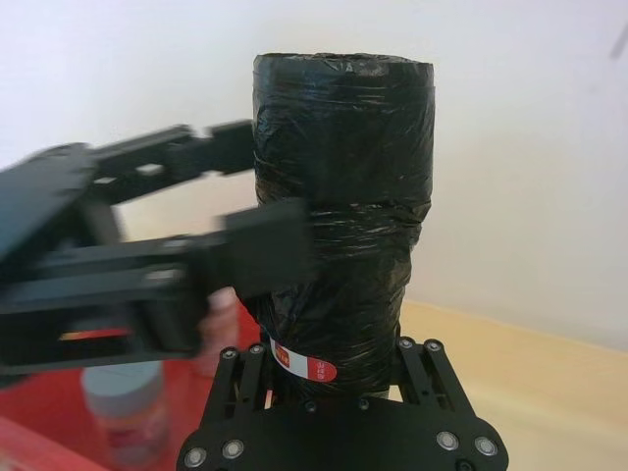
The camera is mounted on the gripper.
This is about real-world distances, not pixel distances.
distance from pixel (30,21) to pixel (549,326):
706 millimeters
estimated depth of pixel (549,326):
390 millimeters
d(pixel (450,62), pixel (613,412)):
329 millimeters
